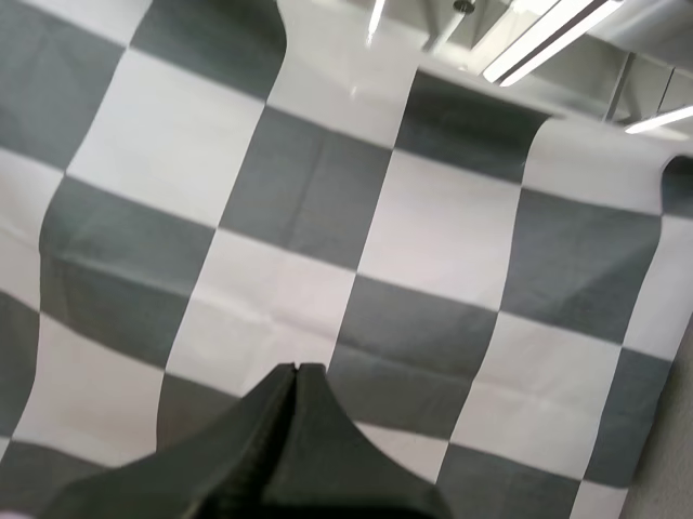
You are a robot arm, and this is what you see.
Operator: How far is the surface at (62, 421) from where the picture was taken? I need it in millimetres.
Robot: 480 millimetres
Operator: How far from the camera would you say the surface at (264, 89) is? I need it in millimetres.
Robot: 471 millimetres
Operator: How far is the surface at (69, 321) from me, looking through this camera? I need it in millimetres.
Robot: 454 millimetres
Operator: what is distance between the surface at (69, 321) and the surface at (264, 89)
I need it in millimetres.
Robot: 335 millimetres
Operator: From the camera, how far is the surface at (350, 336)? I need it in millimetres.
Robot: 449 millimetres
